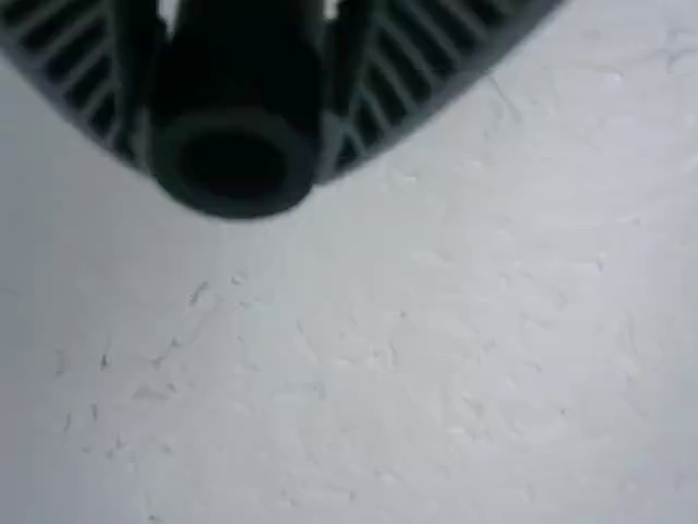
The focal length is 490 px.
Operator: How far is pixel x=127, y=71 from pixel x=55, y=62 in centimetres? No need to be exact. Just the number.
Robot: 1
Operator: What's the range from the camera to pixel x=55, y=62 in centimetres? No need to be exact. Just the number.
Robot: 7
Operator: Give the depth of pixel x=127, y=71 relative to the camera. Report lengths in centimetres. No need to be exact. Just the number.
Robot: 8
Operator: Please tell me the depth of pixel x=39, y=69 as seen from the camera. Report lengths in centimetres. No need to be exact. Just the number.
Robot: 7
